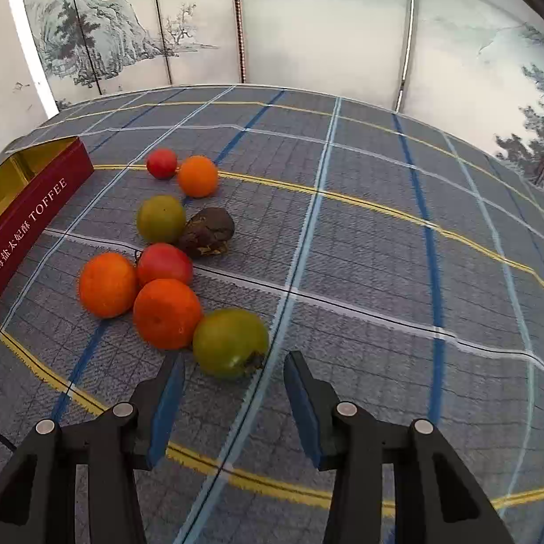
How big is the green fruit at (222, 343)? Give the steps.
True size ≈ 3.6 cm
Edge pixels: (192, 343), (268, 343)
Size in pixels = 268 − 192 = 76 px
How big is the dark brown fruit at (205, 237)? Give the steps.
True size ≈ 3.6 cm
Edge pixels: (196, 257), (221, 208)
Size in pixels = √((221 − 196)² + (257 − 208)²) = 55 px
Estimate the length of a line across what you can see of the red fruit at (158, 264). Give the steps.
True size ≈ 3.3 cm
Edge pixels: (137, 265), (191, 263)
Size in pixels = √((191 − 137)² + (265 − 263)²) = 54 px
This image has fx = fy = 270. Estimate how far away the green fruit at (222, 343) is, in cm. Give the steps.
Distance from the camera = focal length × true size / size in pixels = 270 × 3.6 / 76 = 12.8 cm
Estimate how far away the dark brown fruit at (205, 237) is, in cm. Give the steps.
Distance from the camera = focal length × true size / size in pixels = 270 × 3.6 / 55 = 17.7 cm
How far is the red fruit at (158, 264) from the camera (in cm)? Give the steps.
Distance from the camera = focal length × true size / size in pixels = 270 × 3.3 / 54 = 16.5 cm
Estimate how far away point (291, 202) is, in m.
0.213
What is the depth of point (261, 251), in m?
0.186
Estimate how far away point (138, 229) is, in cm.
18.3
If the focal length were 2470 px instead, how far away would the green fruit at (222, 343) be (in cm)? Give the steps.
Distance from the camera = focal length × true size / size in pixels = 2470 × 3.6 / 76 = 117.0 cm
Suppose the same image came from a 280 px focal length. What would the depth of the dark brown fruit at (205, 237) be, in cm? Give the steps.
Distance from the camera = focal length × true size / size in pixels = 280 × 3.6 / 55 = 18.3 cm
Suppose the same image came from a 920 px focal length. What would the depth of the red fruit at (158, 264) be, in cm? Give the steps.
Distance from the camera = focal length × true size / size in pixels = 920 × 3.3 / 54 = 56.2 cm
